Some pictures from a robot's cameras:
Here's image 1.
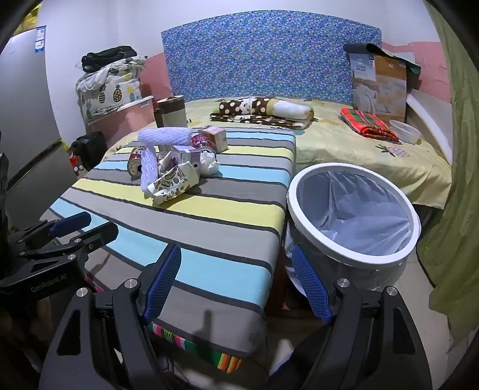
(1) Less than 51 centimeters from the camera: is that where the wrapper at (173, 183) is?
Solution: yes
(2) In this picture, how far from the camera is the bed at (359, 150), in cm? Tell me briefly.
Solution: It's about 56.0 centimeters away.
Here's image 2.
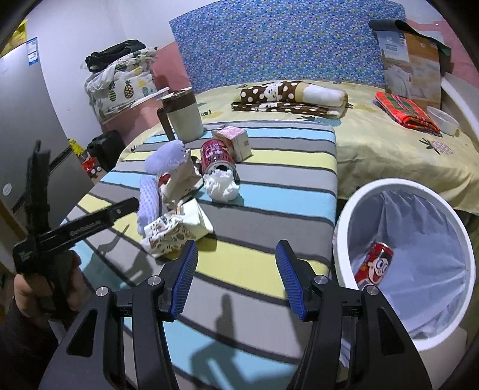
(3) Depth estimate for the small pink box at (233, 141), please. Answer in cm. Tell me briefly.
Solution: 30.1 centimeters.
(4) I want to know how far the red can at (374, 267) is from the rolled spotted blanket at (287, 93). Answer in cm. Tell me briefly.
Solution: Best guess: 68.8 centimeters.
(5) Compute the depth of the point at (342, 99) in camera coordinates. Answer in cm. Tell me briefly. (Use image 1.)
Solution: It's about 117.2 centimeters away.
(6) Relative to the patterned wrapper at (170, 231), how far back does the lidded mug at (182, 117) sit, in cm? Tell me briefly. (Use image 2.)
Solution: About 22.6 centimeters.
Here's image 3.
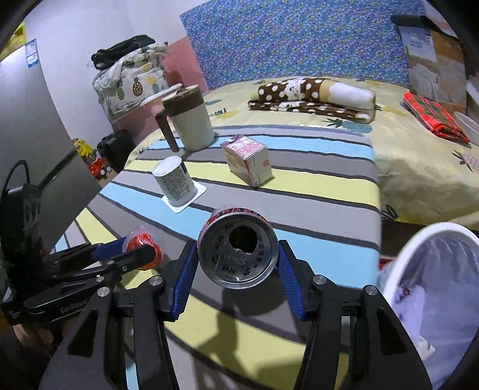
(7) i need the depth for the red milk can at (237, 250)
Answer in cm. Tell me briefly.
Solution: I'd estimate 12.1 centimeters.
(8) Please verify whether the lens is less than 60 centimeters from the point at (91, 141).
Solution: no
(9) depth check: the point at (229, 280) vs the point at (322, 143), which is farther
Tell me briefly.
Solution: The point at (322, 143) is farther.
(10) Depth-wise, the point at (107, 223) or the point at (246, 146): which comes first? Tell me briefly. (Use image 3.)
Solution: It's the point at (246, 146).
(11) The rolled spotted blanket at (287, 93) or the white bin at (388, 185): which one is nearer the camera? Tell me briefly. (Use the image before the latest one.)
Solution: The white bin is closest.
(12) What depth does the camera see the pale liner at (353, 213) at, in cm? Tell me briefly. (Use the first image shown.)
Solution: 35.1 centimeters from the camera.
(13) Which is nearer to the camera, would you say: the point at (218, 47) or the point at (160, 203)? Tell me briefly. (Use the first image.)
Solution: The point at (160, 203) sits closer.
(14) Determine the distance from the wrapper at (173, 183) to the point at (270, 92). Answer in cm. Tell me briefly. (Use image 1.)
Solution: Roughly 140.9 centimeters in a straight line.
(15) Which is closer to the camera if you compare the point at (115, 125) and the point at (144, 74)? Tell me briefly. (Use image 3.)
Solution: Should be the point at (144, 74).
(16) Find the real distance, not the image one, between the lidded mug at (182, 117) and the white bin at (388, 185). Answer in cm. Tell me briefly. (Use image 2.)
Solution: Roughly 45.3 centimeters.
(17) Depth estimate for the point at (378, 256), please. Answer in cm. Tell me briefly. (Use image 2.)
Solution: Roughly 23.2 centimeters.
